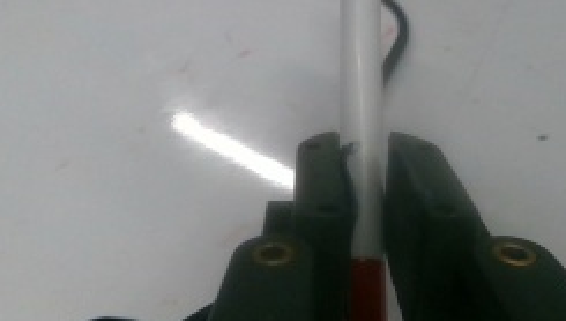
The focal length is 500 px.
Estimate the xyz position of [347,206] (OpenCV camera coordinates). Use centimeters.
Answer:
(1.0, 0.7, 7.9)

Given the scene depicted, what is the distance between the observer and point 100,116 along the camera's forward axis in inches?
6.09

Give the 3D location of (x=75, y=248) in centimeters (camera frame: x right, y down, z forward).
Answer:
(-5.3, 2.3, 13.4)

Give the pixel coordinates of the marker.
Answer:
(361, 79)

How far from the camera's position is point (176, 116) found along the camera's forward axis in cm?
15.3

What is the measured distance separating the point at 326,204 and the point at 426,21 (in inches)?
4.54

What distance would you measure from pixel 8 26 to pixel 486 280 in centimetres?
17.5

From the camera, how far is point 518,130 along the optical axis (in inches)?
5.78

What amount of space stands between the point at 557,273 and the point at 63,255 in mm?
116

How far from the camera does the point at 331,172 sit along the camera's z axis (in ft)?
0.292

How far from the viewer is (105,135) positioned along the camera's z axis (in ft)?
0.496

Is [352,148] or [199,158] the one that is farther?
[199,158]

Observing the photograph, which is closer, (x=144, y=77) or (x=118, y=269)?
(x=118, y=269)

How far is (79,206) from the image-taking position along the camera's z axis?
140 millimetres

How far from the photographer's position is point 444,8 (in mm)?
174

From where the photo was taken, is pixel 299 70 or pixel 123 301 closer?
pixel 123 301

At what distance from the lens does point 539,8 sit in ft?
0.562

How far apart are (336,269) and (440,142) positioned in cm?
8.2
